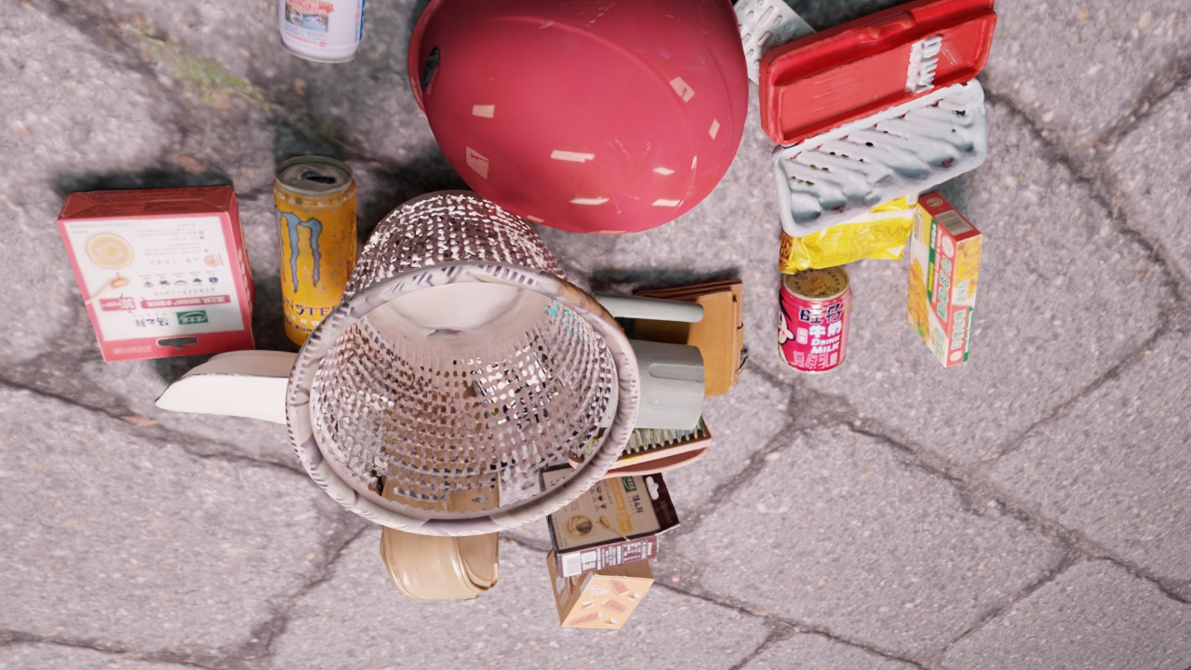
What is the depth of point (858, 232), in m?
0.737
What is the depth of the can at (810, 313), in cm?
81.3
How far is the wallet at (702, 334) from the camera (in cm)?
82.3
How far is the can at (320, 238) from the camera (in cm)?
66.0
